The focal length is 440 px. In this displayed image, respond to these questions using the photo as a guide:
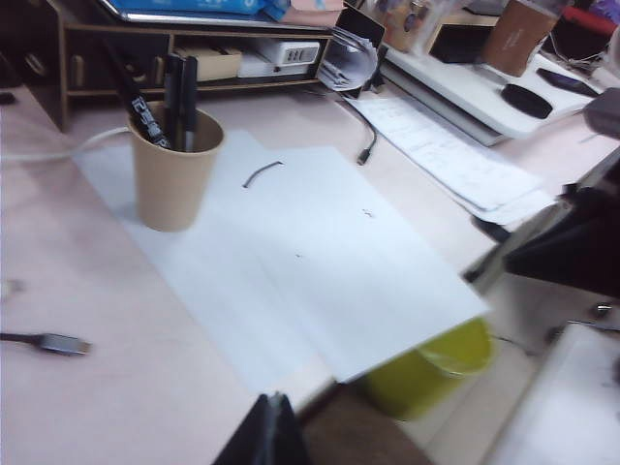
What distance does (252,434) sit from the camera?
83 mm

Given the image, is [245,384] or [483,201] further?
[483,201]

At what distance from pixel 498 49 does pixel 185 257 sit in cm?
78.9

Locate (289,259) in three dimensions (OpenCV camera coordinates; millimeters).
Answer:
(-28, 25, 422)

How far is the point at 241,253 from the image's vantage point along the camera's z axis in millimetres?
407

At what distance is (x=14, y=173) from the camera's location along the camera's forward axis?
1.272ft

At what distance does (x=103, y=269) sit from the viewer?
34.6cm

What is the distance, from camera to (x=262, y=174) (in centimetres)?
50.9

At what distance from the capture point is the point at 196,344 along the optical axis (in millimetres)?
325

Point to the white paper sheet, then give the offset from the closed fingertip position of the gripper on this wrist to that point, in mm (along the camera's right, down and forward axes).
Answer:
[321, 251], offset (12, -20, 350)

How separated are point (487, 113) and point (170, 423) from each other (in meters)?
0.689

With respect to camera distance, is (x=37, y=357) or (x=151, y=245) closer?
(x=37, y=357)

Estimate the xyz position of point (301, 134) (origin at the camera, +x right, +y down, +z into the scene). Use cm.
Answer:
(-2.3, -13.8, 61.1)

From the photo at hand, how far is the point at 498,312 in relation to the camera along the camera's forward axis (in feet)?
5.191

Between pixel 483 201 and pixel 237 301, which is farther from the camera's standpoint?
pixel 483 201

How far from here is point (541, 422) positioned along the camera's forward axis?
1.239 feet

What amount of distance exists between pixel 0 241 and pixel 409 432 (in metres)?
1.051

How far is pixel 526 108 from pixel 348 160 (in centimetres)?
43.7
